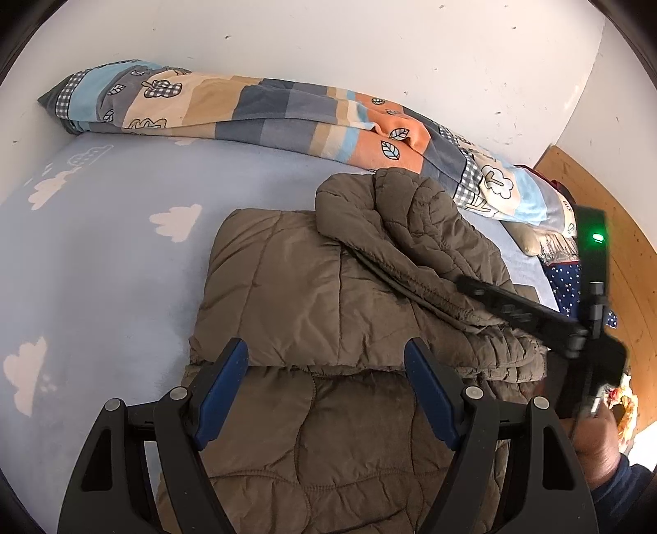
Q: the partly folded brown jacket at (329,288) further than 10 cm from cam
A: yes
Q: which is deeper the point at (299,469) or the point at (277,157)
A: the point at (277,157)
Q: whether the point at (290,150) is farther from the viewer than the point at (410,235)
A: yes
Q: Which one is closer up, the point at (382,415) or the point at (157,253)?
A: the point at (382,415)
